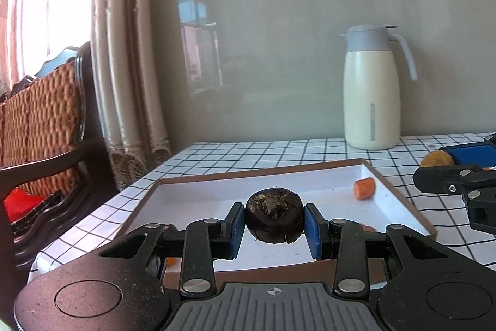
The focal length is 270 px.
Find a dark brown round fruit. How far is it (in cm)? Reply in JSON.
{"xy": [275, 210], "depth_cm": 14.4}
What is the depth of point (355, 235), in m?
0.091
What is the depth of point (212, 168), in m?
0.564
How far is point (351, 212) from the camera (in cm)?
34.5
